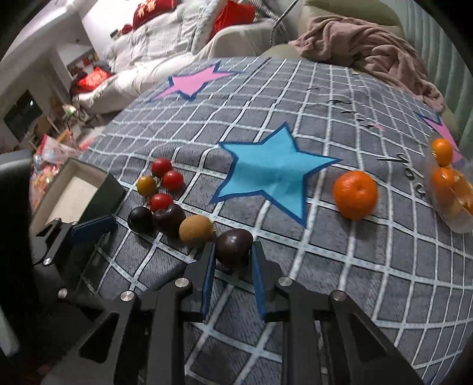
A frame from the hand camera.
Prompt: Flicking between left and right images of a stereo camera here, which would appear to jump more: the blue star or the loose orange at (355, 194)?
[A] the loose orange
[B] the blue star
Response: [A]

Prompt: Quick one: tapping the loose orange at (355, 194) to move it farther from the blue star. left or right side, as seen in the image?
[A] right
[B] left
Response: [B]

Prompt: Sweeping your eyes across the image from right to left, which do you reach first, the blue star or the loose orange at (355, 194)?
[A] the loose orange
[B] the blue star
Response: [A]

